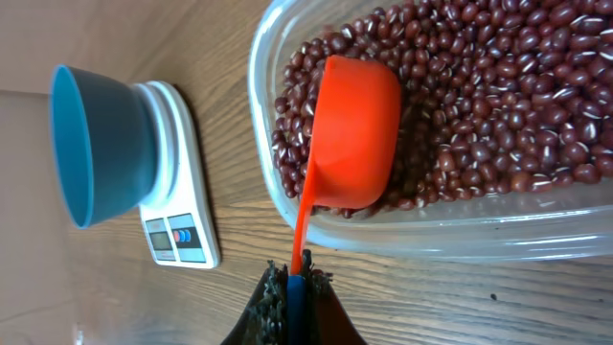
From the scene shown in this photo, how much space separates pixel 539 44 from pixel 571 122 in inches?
1.27

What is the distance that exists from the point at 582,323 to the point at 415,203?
0.09m

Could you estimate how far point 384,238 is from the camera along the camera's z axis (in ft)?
0.37

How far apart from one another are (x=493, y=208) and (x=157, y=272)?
463 mm

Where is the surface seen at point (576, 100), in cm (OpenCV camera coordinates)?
(9.3, -2.4, 10.5)

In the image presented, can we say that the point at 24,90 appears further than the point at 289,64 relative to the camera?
Yes

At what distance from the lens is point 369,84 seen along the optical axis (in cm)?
11.3

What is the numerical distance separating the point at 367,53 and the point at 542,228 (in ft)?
0.33

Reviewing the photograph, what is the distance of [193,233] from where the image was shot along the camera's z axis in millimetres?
326

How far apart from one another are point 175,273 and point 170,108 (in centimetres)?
22.2

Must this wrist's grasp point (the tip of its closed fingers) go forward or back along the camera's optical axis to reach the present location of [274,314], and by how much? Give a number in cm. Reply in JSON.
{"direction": "back", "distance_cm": 3.0}

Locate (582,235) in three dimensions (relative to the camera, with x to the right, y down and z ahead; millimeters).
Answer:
(70, 16, 77)

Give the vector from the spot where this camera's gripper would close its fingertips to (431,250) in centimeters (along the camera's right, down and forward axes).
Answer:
(4.2, -0.9, 0.7)

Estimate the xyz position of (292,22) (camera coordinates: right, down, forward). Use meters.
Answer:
(-0.005, -0.067, 0.140)

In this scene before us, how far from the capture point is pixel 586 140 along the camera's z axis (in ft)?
0.33

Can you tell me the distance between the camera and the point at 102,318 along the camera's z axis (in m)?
0.70

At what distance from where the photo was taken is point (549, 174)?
0.11 m

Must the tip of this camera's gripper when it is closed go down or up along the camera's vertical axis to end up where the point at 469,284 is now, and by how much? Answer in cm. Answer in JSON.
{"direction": "down", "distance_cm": 2.5}

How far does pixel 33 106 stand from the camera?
898mm

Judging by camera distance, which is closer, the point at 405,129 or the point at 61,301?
the point at 405,129

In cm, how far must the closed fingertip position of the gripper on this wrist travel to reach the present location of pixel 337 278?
13.8

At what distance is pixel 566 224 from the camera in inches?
3.23

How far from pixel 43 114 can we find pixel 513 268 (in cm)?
118.6

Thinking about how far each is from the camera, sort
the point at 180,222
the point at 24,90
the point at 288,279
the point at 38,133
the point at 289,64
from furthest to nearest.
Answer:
the point at 38,133 > the point at 24,90 > the point at 180,222 > the point at 289,64 > the point at 288,279

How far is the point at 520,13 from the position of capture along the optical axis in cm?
11.9

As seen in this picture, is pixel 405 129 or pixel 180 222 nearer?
pixel 405 129

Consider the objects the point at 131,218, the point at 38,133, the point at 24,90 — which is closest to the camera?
the point at 131,218
